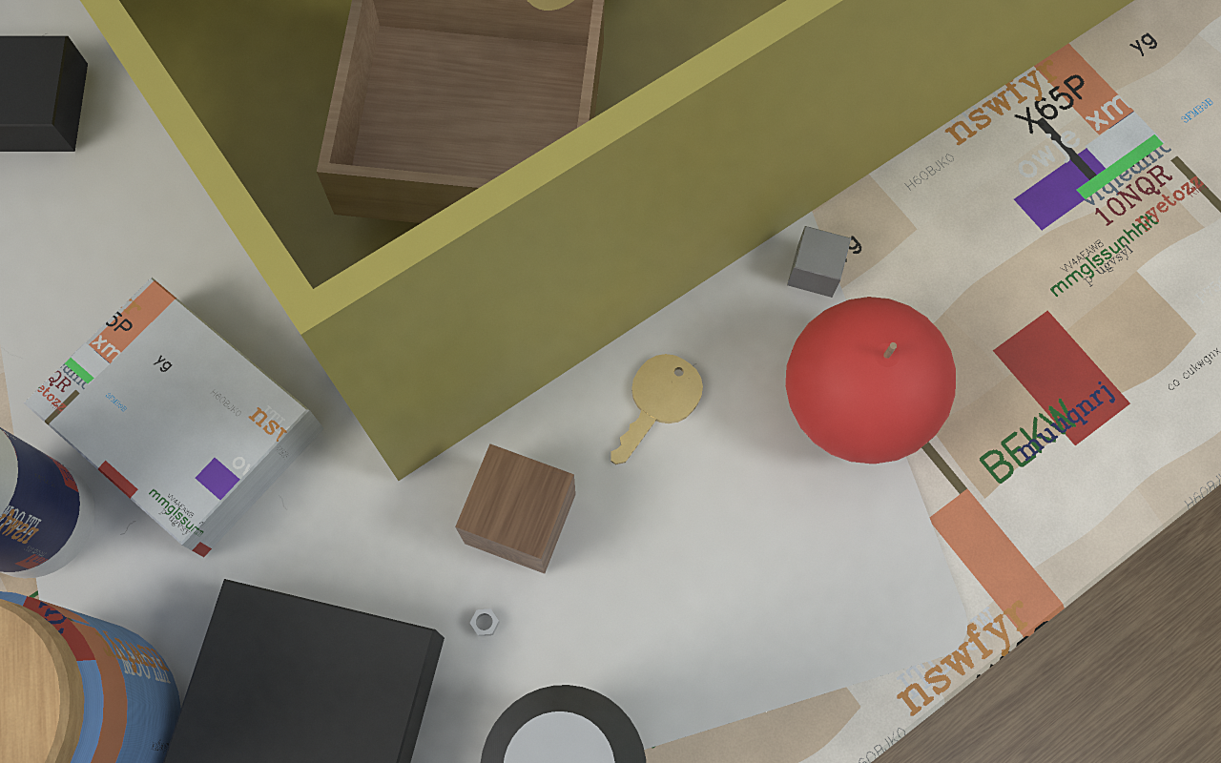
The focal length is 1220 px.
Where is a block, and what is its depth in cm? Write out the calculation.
Position in the image: (516, 508)
Edges: (498, 555), (534, 460)
Apparent size = √((534 − 498)² + (555 − 460)²) = 102 px
Real size ≈ 3.9 cm
Distance from the camera = focal length × real size ÷ apparent size = 1220 × 3.9 ÷ 102 = 46.6 cm
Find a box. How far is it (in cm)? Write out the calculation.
Position in the image: (175, 417)
Edges: (90, 338), (262, 492)
Apparent size = √((262 − 90)² + (492 − 338)²) = 231 px
Real size ≈ 9.1 cm
Distance from the camera = focal length × real size ÷ apparent size = 1220 × 9.1 ÷ 231 = 48.1 cm
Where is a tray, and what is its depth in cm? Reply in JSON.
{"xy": [451, 98], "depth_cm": 51.2}
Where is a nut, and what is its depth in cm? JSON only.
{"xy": [478, 615], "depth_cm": 47.0}
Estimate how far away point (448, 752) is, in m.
0.46
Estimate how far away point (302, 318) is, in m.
0.33
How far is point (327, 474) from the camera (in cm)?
49.2
